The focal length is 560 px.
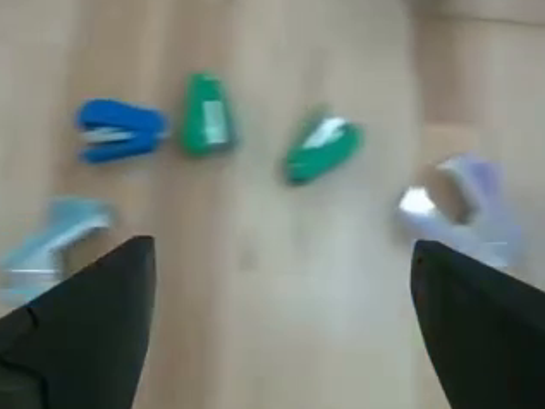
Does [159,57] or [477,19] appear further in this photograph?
[477,19]

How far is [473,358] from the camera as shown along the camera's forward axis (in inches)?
3.37

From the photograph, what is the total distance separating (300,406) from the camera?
0.252 m

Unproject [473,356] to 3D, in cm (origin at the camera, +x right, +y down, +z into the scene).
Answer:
(2.9, 2.2, 8.5)

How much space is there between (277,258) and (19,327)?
0.198 m

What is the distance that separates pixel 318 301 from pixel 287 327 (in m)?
0.019

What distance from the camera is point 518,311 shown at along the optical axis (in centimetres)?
7.5

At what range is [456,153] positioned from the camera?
28.7cm

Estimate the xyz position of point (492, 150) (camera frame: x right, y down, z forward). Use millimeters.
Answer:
(111, -28, 290)

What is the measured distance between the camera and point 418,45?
0.294 m

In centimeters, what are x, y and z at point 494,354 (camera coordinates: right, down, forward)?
(3.0, 2.1, 8.0)

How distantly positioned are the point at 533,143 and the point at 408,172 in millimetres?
70

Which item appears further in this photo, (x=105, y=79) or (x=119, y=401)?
(x=105, y=79)

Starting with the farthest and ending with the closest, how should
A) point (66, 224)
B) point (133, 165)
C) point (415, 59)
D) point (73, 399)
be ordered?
1. point (415, 59)
2. point (133, 165)
3. point (66, 224)
4. point (73, 399)

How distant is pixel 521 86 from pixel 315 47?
0.111 metres

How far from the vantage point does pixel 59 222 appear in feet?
0.744

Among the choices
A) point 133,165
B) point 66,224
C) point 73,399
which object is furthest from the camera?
point 133,165

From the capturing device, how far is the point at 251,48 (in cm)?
28.0

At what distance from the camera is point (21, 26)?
0.262m

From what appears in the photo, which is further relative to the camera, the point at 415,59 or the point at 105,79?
the point at 415,59

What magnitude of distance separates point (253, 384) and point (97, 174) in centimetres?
11.8

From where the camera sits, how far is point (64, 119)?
0.846 feet

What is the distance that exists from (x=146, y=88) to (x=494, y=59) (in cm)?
18.3
